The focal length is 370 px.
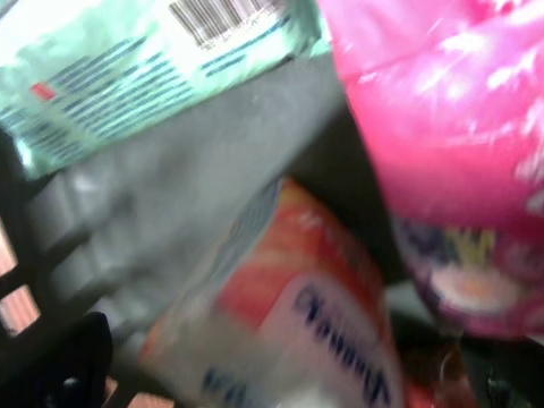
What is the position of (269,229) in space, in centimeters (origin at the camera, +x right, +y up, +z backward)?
(-0.1, -0.6, -8.6)

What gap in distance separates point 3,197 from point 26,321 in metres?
0.057

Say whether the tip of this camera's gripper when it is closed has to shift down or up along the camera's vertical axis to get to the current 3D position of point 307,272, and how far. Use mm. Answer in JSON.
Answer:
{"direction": "up", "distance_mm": 20}

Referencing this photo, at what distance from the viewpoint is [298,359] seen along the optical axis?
6.2 centimetres

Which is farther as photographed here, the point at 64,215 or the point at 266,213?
the point at 64,215

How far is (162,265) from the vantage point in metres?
0.160

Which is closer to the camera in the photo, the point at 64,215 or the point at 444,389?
the point at 444,389

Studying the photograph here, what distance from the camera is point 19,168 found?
0.145 m

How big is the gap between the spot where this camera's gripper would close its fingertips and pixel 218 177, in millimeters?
61

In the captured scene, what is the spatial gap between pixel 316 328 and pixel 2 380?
54 millimetres

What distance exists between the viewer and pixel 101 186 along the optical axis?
14.9 cm

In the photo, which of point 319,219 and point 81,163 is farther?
point 81,163

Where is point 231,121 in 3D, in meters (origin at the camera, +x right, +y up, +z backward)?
(-0.013, 0.027, -0.121)

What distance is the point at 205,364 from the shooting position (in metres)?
0.064

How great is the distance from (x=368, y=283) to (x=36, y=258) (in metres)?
0.143

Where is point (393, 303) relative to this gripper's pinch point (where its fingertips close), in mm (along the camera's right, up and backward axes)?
(42, -2, -37)

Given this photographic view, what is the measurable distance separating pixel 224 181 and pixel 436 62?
9.2cm

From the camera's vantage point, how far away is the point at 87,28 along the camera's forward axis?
89 millimetres

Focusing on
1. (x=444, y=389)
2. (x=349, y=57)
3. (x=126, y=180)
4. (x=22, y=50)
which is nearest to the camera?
(x=349, y=57)

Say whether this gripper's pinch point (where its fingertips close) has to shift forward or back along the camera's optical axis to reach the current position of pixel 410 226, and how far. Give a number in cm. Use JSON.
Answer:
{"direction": "back", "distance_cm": 2.7}

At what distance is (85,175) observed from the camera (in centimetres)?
14.9

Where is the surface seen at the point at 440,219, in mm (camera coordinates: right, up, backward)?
(29, -3, -62)

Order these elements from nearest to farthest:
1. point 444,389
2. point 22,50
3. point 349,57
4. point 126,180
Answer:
point 349,57, point 22,50, point 444,389, point 126,180

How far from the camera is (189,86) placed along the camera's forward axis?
101 mm

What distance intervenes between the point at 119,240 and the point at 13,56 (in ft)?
0.276

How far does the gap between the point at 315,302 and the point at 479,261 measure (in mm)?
31

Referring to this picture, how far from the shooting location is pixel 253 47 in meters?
0.091
